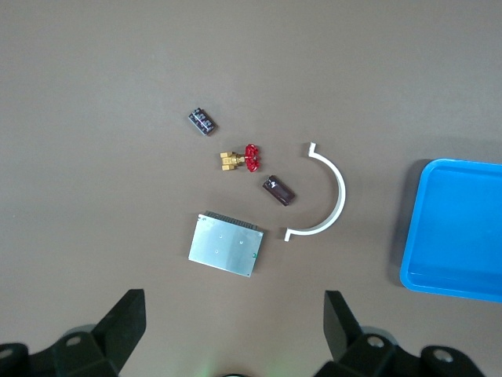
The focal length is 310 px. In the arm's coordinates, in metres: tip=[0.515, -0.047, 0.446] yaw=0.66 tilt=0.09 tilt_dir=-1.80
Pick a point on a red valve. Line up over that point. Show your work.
Red valve: at (252, 156)
Where the gripper would land: (263, 190)
Offset right in the image: about -0.019 m
Offset up in the image: about 0.070 m
Image right, in the arm's axes = (cos(yaw), sin(yaw)) = (cos(0.66), sin(0.66)) = (0.790, 0.613)
Image up, in the arm's axes = (-sin(yaw), cos(yaw)) = (-0.613, 0.790)
Move = offset right * image right + offset up * image up = -0.019 * (0.790, 0.613) + 0.070 * (-0.613, 0.790) = (-0.058, 0.044) m
Target = tip + move = (0.515, -0.047) + (-0.058, 0.044) = (0.457, -0.003) m
Length of the move = sqrt((-0.058)^2 + 0.044^2) = 0.073 m
Lined up to begin with (within 0.02 m)? 0.073 >= 0.02, so no
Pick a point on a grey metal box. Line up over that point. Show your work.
Grey metal box: at (225, 243)
Where the gripper would land: (263, 190)
Offset right in the image: about -0.074 m
Offset up in the image: about -0.099 m
Image right, in the arm's axes = (cos(yaw), sin(yaw)) = (cos(0.66), sin(0.66)) = (0.790, 0.613)
Image up, in the arm's axes = (-sin(yaw), cos(yaw)) = (-0.613, 0.790)
Move = offset right * image right + offset up * image up = -0.074 * (0.790, 0.613) + (-0.099) * (-0.613, 0.790) = (0.002, -0.124) m
Target = tip + move = (0.515, -0.047) + (0.002, -0.124) = (0.517, -0.171) m
Length of the move = sqrt(0.002^2 + (-0.124)^2) = 0.124 m
Lined up to begin with (within 0.02 m)? 0.124 >= 0.02, so no
